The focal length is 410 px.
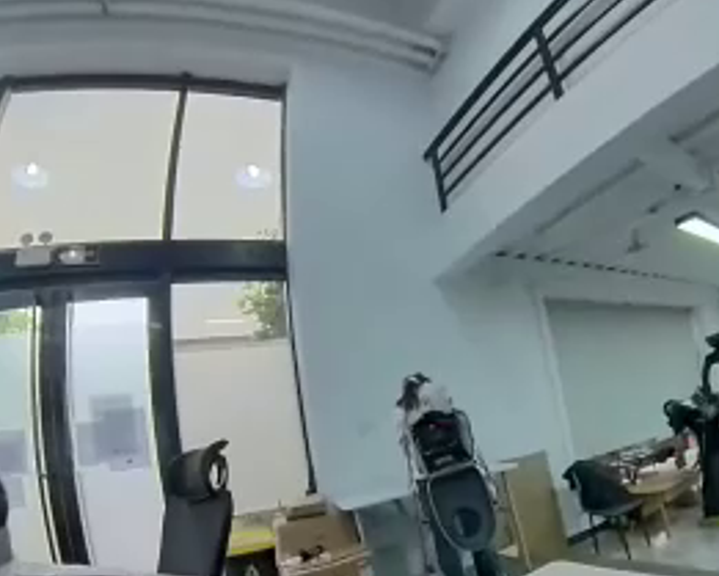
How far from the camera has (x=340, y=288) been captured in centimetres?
337.5

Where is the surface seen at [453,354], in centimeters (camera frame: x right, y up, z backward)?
(76.8, -54.2, -341.8)

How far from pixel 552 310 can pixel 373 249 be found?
6.426 feet

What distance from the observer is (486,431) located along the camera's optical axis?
3.22 metres

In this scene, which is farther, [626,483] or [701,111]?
[626,483]

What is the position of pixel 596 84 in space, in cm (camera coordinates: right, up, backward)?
(115.7, 115.5, -195.1)

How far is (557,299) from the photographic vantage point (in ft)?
13.19

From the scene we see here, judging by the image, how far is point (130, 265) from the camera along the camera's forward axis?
3.29 meters

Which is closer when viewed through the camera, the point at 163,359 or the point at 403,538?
the point at 403,538

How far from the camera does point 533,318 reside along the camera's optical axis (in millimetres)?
3832

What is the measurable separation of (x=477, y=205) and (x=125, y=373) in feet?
9.18

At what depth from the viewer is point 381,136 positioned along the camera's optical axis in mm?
4036

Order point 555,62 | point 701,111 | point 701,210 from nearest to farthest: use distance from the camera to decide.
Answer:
point 701,111, point 555,62, point 701,210

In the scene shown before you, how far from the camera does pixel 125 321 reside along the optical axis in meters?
3.17

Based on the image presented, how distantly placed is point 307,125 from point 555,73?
2.17m

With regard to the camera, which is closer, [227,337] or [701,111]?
[701,111]

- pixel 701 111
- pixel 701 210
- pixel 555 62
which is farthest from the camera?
pixel 701 210

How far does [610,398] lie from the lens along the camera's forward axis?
12.403 feet

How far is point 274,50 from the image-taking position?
13.053 ft

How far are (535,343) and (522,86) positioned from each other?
2278 mm

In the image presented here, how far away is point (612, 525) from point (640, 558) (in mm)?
870

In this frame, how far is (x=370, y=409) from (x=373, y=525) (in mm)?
854

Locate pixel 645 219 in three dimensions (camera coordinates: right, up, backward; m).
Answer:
(2.385, 0.719, -3.076)
